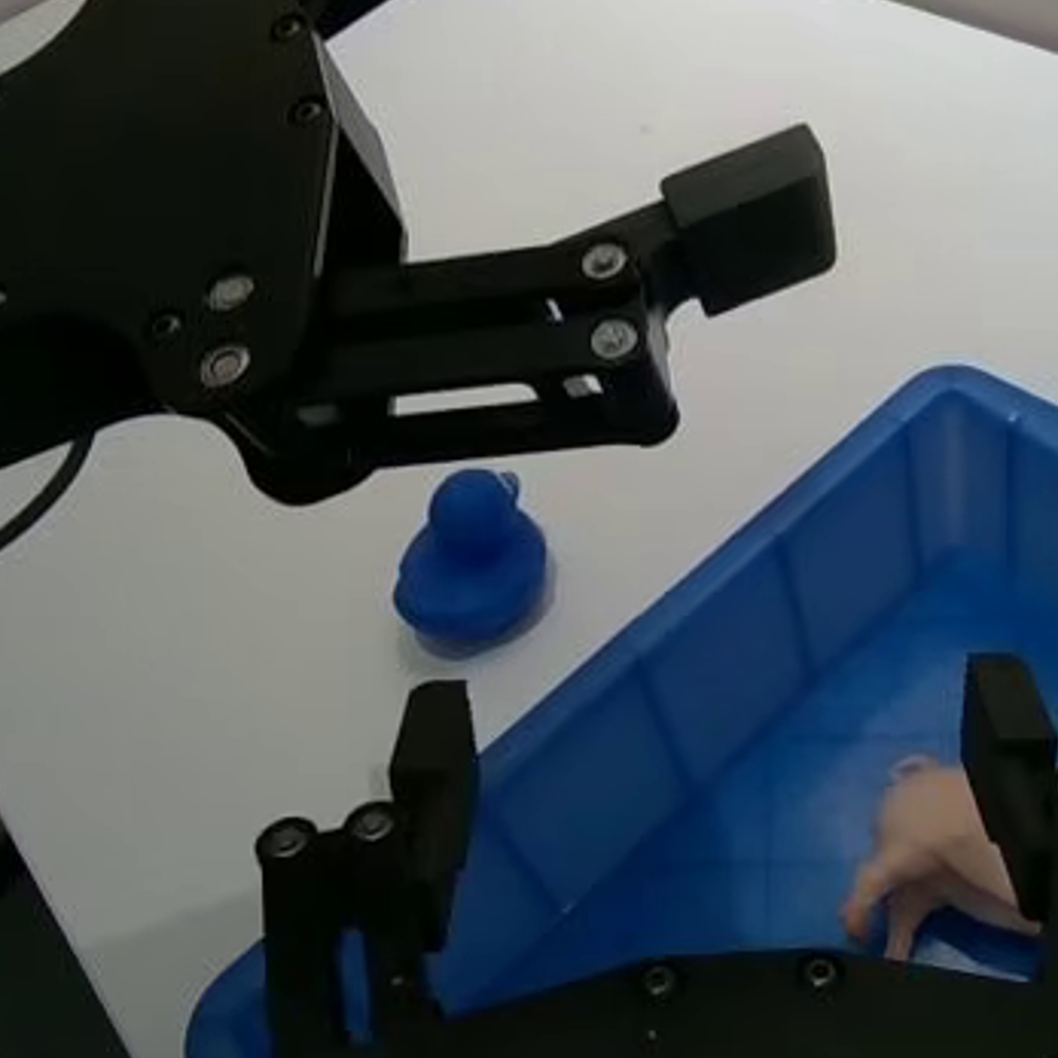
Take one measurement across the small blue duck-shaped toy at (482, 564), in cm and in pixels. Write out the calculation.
True size ≈ 4.6 cm
Opposite edges: (400, 564), (550, 564)
Size in pixels = 550 − 400 = 150 px
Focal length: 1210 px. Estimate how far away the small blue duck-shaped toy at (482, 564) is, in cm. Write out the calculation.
Distance = focal length × true size / size in pixels = 1210 × 4.6 / 150 = 37.1 cm
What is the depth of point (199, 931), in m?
0.332
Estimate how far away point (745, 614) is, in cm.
30.3
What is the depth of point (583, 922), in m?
0.307
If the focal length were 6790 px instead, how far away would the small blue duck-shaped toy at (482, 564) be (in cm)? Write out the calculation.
Distance = focal length × true size / size in pixels = 6790 × 4.6 / 150 = 208.2 cm
